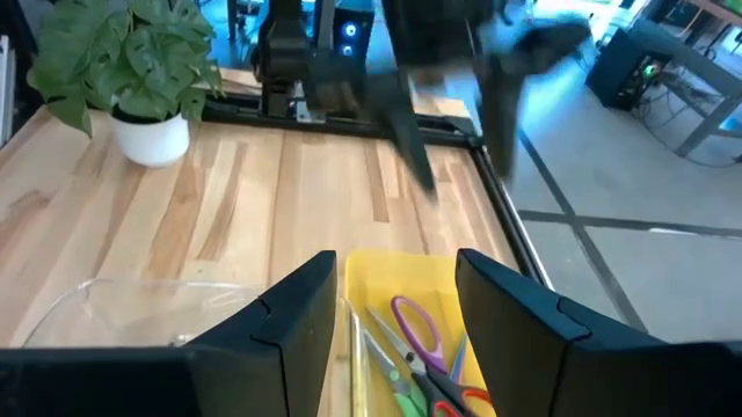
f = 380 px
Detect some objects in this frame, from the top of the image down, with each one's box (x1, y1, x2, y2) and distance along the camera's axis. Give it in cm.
- potted green plant: [27, 0, 223, 167]; 39.1 cm
- black computer tower: [585, 29, 671, 111]; 301.4 cm
- yellow tray: [344, 250, 485, 416]; 47.2 cm
- clear plastic container: [24, 279, 262, 348]; 39.1 cm
- purple-handled scissors: [391, 295, 448, 374]; 41.6 cm
- red and black scissors: [369, 309, 492, 417]; 37.4 cm
- green-handled scissors: [363, 328, 428, 417]; 37.5 cm

